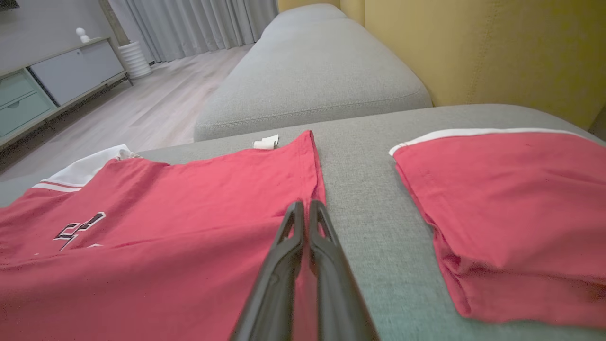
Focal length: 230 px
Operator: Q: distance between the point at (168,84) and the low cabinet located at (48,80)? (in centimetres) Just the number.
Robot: 88.1
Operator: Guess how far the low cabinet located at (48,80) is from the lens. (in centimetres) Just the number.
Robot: 164.5
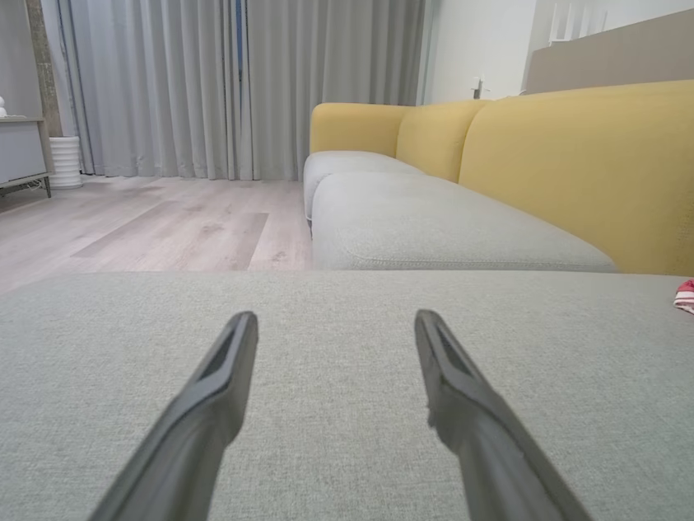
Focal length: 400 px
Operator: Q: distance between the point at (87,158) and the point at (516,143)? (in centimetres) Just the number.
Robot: 364.1
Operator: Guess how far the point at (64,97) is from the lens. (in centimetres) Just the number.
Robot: 335.5
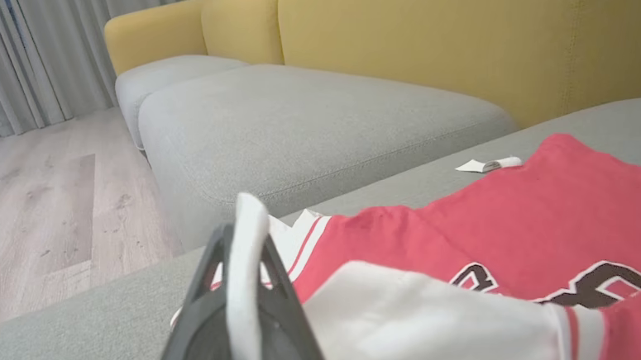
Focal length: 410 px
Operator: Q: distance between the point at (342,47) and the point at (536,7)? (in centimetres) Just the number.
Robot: 59.2
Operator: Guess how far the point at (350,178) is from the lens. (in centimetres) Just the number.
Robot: 58.7
